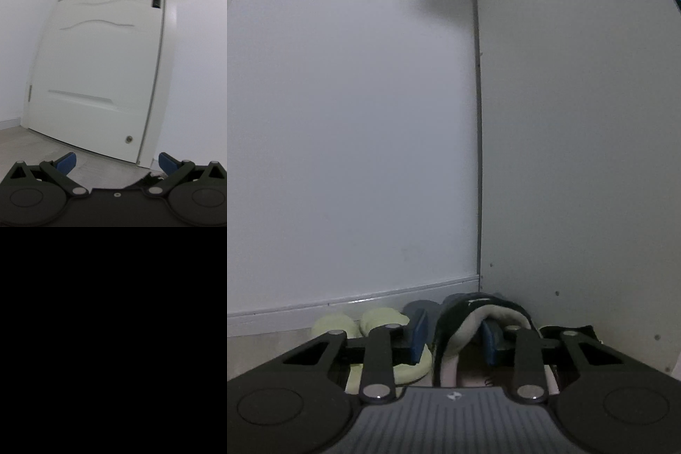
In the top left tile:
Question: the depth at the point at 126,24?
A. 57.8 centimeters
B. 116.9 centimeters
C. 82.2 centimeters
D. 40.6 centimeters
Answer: A.

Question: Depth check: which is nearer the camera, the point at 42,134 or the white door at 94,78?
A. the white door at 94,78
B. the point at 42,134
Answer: A.

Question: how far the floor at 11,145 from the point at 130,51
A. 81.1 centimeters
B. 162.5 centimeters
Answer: A.

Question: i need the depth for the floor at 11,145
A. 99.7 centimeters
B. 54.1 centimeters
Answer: B.

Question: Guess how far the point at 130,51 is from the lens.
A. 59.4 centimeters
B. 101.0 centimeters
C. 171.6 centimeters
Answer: A.

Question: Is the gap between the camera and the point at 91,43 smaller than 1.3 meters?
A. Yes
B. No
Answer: A.

